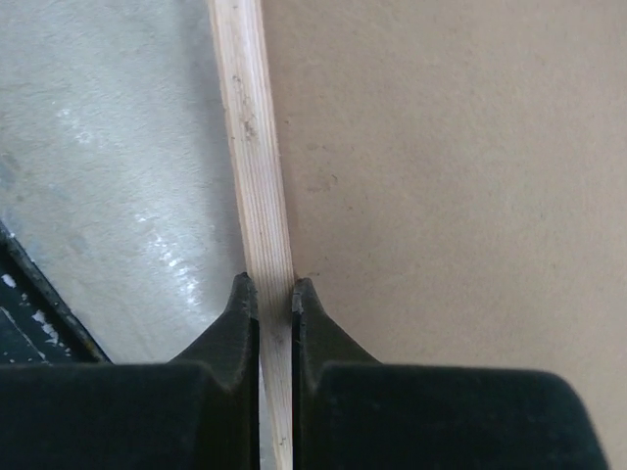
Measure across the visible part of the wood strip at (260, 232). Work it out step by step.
Real size ≈ 1.5 cm
Endpoints: (242, 235), (288, 229)
Apparent size = √((288 − 242)² + (235 − 229)²) = 46 px
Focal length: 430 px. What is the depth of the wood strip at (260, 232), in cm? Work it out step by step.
Distance from the camera = focal length × real size / apparent size = 430 × 1.5 / 46 = 14.0 cm
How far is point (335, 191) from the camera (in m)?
0.157
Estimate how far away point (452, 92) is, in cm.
15.1
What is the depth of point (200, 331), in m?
0.170
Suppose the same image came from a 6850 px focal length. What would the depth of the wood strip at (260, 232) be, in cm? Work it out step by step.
Distance from the camera = focal length × real size / apparent size = 6850 × 1.5 / 46 = 223.4 cm
